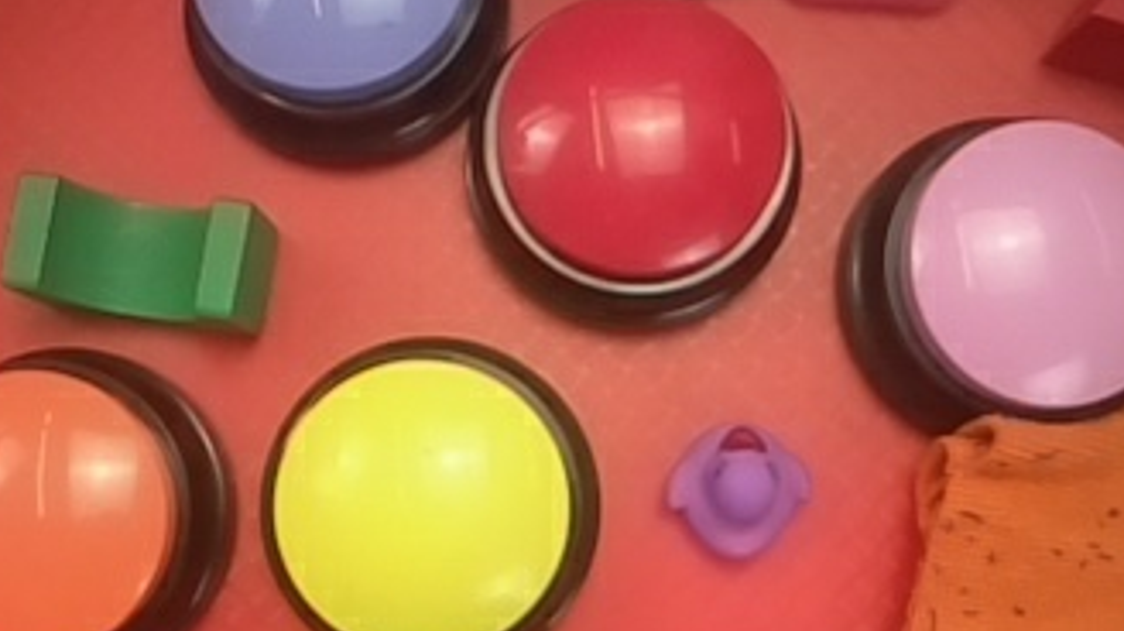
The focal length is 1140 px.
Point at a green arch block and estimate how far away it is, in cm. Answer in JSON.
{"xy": [138, 252], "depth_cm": 28.4}
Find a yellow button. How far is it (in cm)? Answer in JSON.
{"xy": [426, 495], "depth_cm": 26.6}
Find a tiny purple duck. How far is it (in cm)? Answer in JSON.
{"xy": [738, 488], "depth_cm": 27.8}
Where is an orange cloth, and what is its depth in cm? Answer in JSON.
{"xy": [1115, 560], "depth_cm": 27.4}
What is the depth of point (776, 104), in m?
0.274
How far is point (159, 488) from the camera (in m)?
0.268
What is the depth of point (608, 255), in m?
0.274
